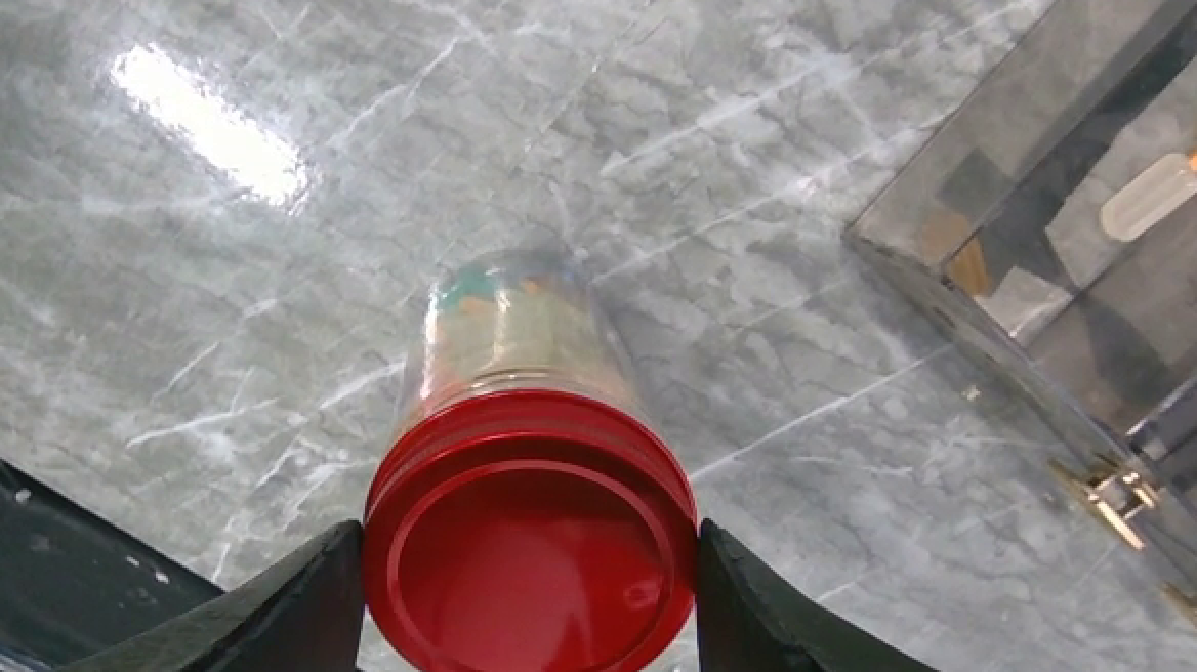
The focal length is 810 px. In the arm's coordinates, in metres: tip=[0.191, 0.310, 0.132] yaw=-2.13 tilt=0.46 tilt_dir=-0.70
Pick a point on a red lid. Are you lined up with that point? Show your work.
Red lid: pixel (529, 541)
Where the gripper would land: (527, 544)
Offset right in the picture ≈ 0.000 m
Offset up in the picture ≈ 0.004 m
Picture right, in the arm's axes = (cos(yaw), sin(yaw)) = (cos(-2.13), sin(-2.13)) = (-0.531, -0.848)
Picture up, in the arm's axes = (-sin(yaw), cos(yaw)) = (0.848, -0.531)
Move = offset right · picture right + offset up · picture up = 0.000 · (-0.531, -0.848) + 0.004 · (0.848, -0.531) = (0.003, -0.002) m
New position = tip + move = (0.191, 0.310) + (0.003, -0.002) = (0.194, 0.308) m
Length of the move = √(0.003² + (-0.002)²) = 0.004 m
Lined up (within 0.02 m)? 0.004 < 0.02, so yes
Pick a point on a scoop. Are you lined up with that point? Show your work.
Scoop: pixel (1167, 183)
Where the gripper would land: (527, 544)
Offset right in the picture ≈ 0.205 m
Offset up in the picture ≈ 0.049 m
Picture right, in the arm's axes = (cos(yaw), sin(yaw)) = (cos(-2.13), sin(-2.13)) = (-0.531, -0.848)
Picture up, in the arm's axes = (-sin(yaw), cos(yaw)) = (0.848, -0.531)
Move = offset right · picture right + offset up · picture up = 0.205 · (-0.531, -0.848) + 0.049 · (0.848, -0.531) = (-0.067, -0.200) m
New position = tip + move = (0.191, 0.310) + (-0.067, -0.200) = (0.124, 0.110) m
Length of the move = √((-0.067)² + (-0.200)²) = 0.211 m
Lined up (within 0.02 m)? 0.211 ≥ 0.02, so no
